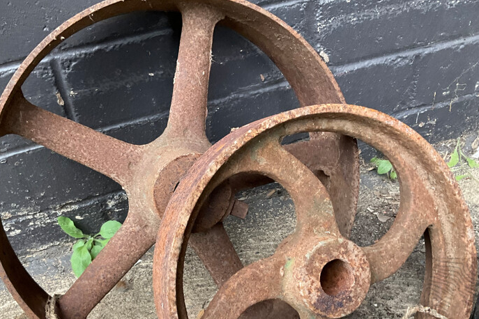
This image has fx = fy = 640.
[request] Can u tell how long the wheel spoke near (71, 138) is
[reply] Around 16.3 cm
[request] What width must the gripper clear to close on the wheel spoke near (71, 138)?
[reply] Around 4.3 cm
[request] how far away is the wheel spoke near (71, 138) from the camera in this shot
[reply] Around 76.2 cm
